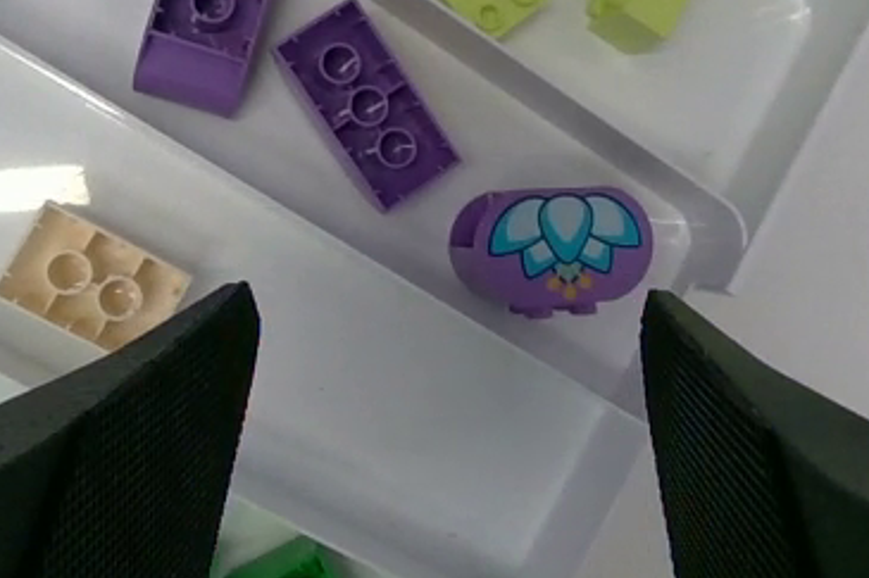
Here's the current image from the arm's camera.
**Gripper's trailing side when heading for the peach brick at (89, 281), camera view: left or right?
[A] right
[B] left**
[A]

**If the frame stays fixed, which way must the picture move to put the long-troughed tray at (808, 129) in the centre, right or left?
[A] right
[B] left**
[B]

